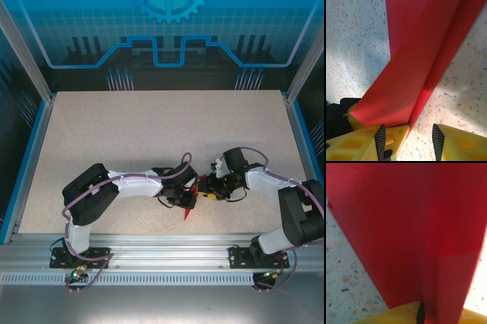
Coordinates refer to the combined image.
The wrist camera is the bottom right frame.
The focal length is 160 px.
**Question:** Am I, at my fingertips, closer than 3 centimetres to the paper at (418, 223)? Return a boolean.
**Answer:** false

